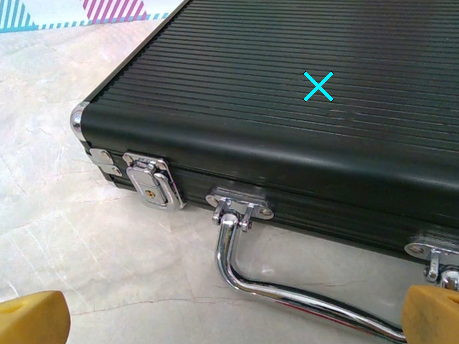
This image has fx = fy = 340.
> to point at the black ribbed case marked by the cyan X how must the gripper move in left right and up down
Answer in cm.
right 4.2 centimetres, up 4.2 centimetres
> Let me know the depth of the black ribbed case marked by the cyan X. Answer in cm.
around 16.2 centimetres
